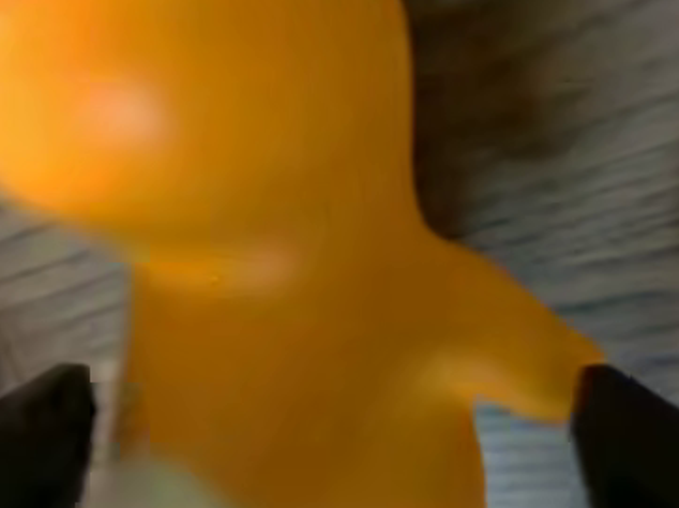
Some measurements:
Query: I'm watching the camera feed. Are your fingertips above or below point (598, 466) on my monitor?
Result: above
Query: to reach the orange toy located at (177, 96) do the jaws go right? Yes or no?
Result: no
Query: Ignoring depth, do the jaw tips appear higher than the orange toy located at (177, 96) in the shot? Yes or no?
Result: no
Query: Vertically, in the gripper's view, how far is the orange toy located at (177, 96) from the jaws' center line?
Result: up by 5.2 centimeters
